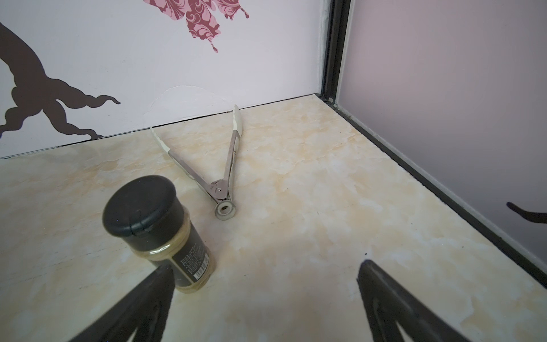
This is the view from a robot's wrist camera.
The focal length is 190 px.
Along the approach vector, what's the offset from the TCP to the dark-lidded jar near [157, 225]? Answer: 2.4cm
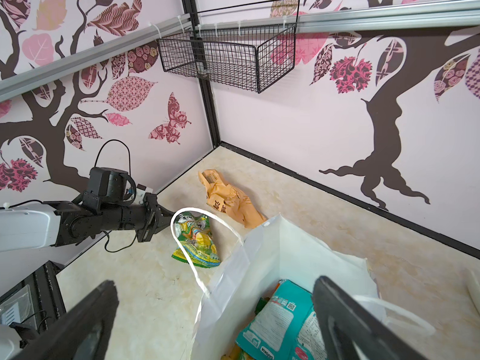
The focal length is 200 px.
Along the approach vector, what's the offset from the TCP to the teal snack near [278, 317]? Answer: 13.4cm
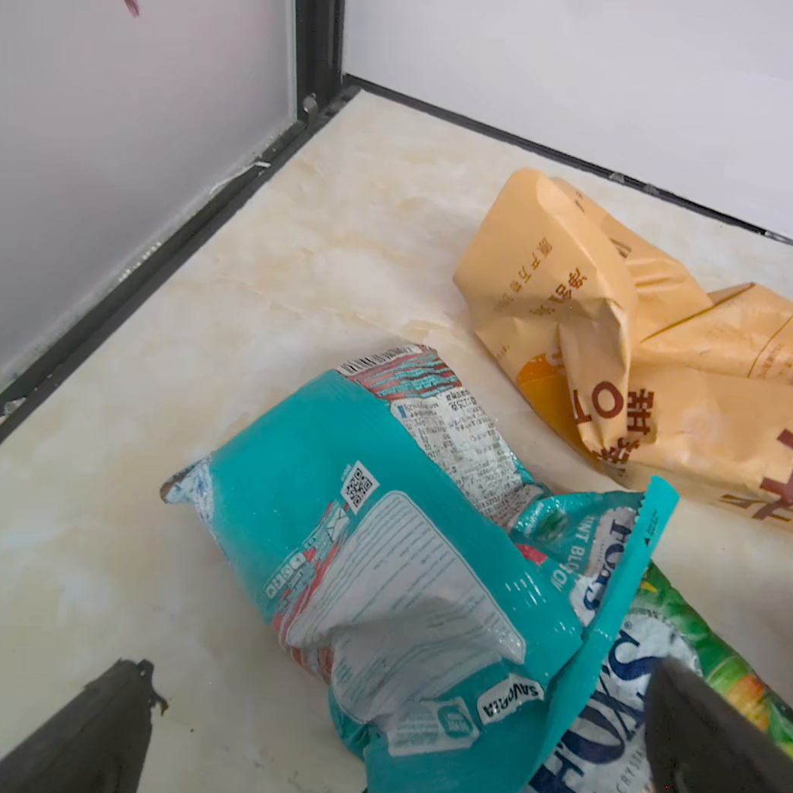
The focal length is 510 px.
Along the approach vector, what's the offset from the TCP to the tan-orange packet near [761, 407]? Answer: 8.4cm
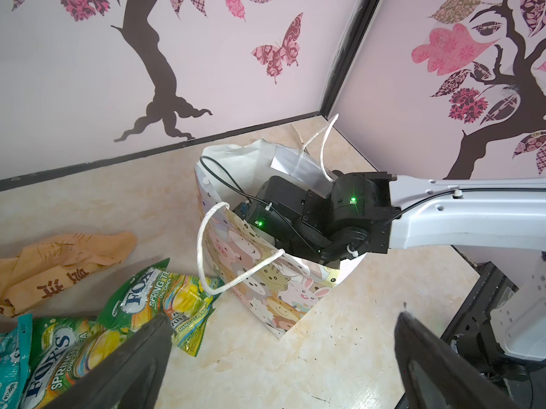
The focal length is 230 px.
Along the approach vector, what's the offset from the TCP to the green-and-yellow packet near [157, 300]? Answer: 20.8cm
